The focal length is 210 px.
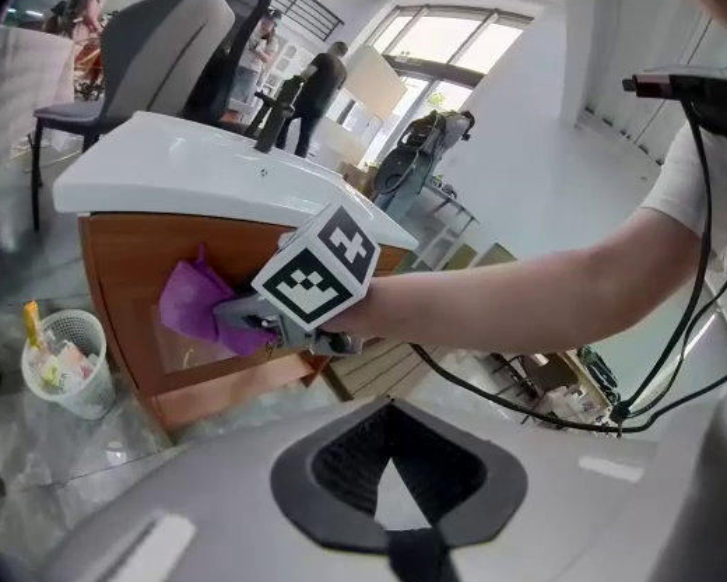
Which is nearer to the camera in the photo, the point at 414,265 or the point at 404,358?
the point at 404,358

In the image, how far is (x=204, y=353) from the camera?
0.345m

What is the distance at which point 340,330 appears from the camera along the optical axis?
21.9 centimetres

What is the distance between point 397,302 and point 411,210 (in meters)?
2.652

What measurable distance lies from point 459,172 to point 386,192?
1296mm

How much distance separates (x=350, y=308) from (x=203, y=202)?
0.634 feet

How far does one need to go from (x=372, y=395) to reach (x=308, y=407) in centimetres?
31.6

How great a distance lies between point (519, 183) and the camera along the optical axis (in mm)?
1956

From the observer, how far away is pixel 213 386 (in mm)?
617

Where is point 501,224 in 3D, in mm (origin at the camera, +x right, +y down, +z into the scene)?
(1644, -823, 2172)

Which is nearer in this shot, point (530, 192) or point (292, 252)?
point (292, 252)

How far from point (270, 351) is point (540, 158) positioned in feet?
10.202

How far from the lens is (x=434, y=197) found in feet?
7.720

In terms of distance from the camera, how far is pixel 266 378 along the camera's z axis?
749mm

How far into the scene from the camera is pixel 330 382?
1022mm

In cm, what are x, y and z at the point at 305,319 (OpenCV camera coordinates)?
(-4.9, 2.4, 17.6)

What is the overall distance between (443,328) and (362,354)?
3.397 ft

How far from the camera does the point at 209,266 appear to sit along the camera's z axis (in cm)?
23.8

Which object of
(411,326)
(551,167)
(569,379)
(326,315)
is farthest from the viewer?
(551,167)

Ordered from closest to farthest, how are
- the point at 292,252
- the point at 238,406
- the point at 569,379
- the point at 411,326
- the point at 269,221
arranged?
1. the point at 292,252
2. the point at 411,326
3. the point at 269,221
4. the point at 238,406
5. the point at 569,379

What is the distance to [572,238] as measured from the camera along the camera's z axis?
1.668 m

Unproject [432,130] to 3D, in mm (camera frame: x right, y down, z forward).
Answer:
(555, -1383, 1497)

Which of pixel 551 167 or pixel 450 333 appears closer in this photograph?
pixel 450 333
